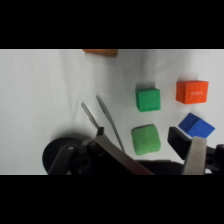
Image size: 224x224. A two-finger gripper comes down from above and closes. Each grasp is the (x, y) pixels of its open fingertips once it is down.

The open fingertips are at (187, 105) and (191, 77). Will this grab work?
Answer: Yes

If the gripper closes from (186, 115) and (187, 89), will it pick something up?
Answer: No

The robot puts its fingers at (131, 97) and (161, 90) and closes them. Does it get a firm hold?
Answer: Yes

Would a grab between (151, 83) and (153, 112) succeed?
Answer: Yes

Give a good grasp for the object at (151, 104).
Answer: [[132, 93], [154, 111]]

